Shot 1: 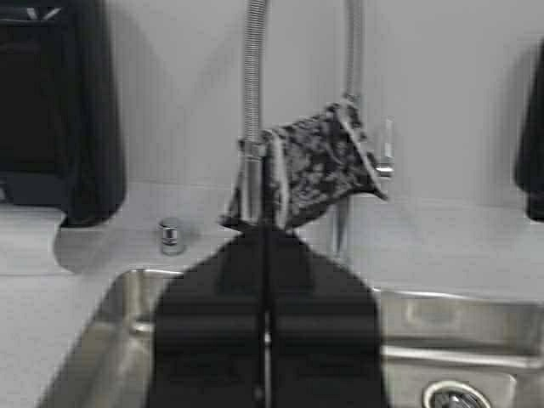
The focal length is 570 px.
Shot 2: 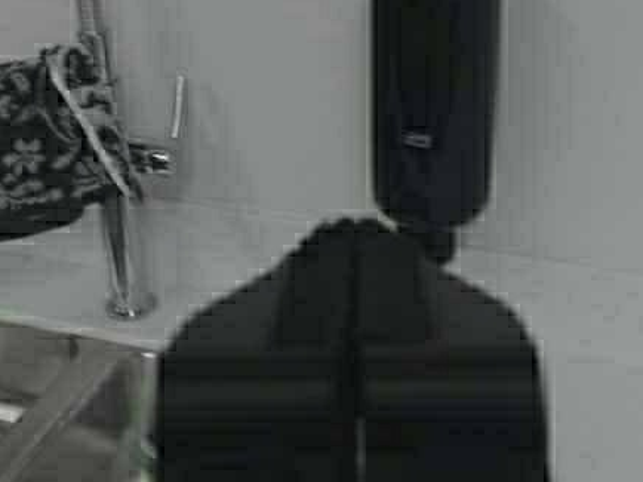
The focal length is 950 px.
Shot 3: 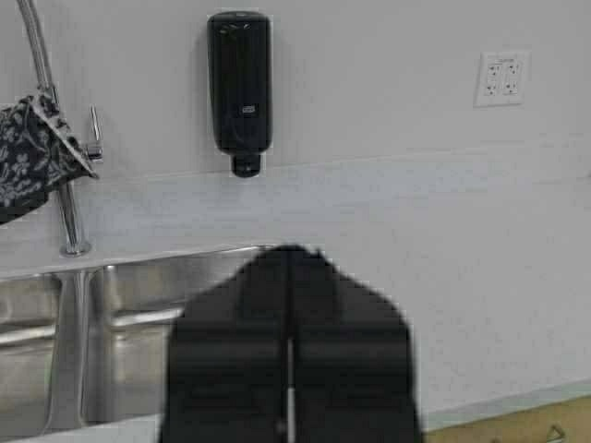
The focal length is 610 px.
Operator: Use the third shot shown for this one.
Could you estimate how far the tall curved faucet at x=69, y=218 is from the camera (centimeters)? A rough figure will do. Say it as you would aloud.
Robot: One hundred three centimetres
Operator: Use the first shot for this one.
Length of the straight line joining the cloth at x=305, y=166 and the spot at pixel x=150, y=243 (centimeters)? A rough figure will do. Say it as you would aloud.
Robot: Thirty-five centimetres
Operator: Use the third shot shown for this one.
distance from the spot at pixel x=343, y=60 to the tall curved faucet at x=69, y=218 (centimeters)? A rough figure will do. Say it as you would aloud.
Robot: Fifty-five centimetres
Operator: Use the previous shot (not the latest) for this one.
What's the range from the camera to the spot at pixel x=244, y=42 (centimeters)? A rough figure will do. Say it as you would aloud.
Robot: Eighty-eight centimetres
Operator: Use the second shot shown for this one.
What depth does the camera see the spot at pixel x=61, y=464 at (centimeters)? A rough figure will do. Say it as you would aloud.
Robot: Eighty-six centimetres
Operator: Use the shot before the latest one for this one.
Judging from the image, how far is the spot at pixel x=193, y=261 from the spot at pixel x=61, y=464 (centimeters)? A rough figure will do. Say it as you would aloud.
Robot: Twenty-five centimetres
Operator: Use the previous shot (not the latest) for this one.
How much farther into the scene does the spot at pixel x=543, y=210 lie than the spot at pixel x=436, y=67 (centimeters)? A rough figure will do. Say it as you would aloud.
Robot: Twelve centimetres
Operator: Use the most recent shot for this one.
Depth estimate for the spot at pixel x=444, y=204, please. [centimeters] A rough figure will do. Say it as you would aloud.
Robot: One hundred twenty-four centimetres
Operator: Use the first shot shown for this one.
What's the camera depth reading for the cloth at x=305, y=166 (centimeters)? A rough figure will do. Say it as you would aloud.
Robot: Seventy-eight centimetres
